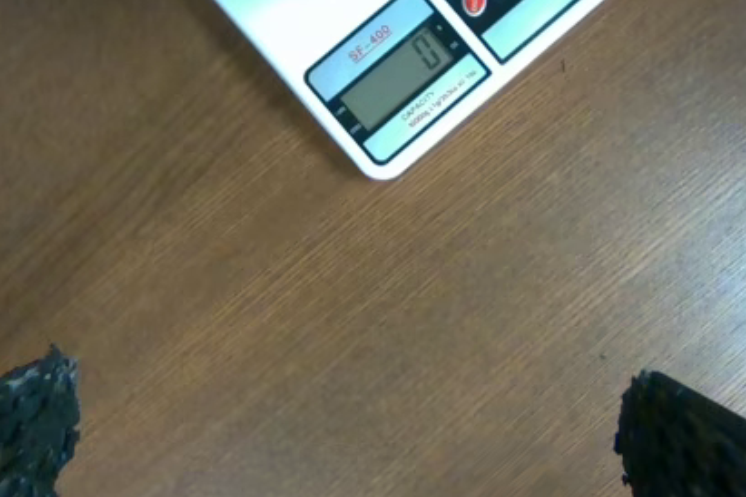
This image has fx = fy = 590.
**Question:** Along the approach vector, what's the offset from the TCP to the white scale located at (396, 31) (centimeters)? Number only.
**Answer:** 20.3

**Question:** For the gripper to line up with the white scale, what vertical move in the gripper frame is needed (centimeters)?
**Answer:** 1.9 up

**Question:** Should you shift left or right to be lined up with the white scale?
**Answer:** right

